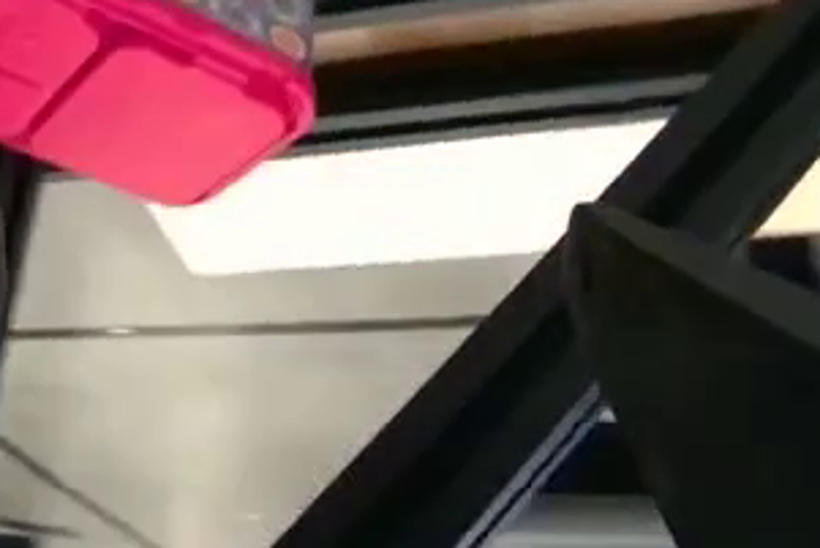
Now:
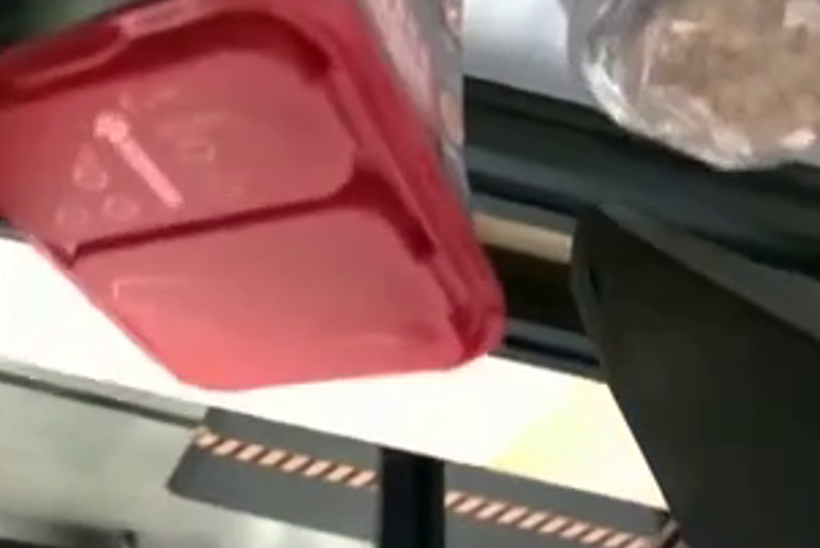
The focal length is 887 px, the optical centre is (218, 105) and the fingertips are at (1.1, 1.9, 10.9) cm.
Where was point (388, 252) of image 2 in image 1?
[162, 67]
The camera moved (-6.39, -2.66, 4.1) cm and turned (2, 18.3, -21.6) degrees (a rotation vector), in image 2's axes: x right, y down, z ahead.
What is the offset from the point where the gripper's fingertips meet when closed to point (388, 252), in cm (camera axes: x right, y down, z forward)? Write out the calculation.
Match in image 1: (162, 67)
Lens distortion: small
With the camera's turn undone = (162, 67) rotated by (-2, -18.3, 21.6) degrees = (-117, 21)
Shift in x = -117 - 388 = -505 px
Pixels from centre = -117 - 218 = -335 px
Depth = (focal length · move right - pixels from centre · move ahead) / shift = (887 · (-6.39) - (-335) · 4.1) / (-505) = (-5667.93 - (-1373.5)) / (-505) = -4294.43 / (-505) = 8.5 cm
Right of the camera = (x - centre x) · depth / focal length = (388 - 218) · 8.5 / 887 = 1.6 cm
Down from the camera = (y - centre y) · depth / focal length = (252 - 105) · 8.5 / 887 = 1.4 cm
From the fingertips = (right, down, depth) - fingertips = (1.6, 1.4, 8.5) - (1.1, 1.9, 10.9) = (0.5, -0.5, -2.4) cm
Between the fingers? maybe
